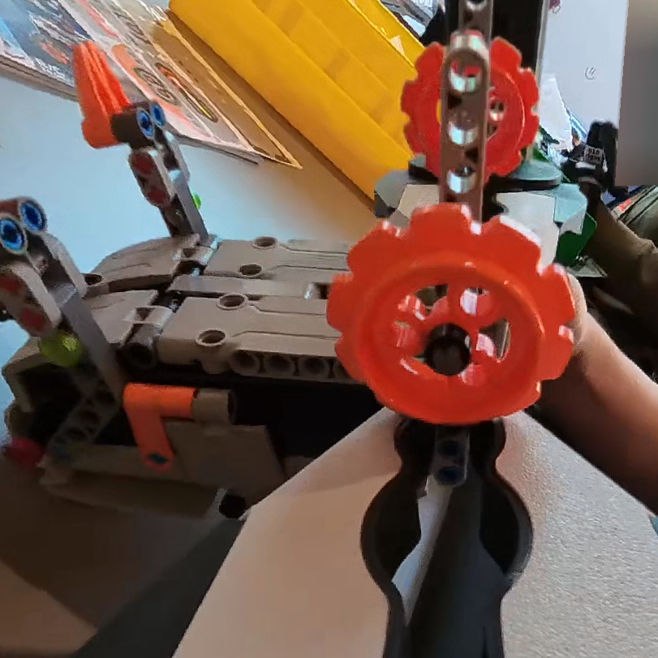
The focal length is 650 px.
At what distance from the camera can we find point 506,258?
0.094m

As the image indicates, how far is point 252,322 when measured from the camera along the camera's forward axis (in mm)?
162

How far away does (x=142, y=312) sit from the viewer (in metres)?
0.175

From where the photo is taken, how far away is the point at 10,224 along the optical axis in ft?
0.471

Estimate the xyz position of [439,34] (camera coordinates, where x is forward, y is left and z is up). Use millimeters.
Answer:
(1431, -249, 570)

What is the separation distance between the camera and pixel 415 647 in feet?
0.689

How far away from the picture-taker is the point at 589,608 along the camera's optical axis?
0.070m

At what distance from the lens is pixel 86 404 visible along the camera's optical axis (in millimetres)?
167

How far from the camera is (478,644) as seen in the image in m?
0.209

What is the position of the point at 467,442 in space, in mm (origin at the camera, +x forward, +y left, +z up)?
(117, -27, -22)
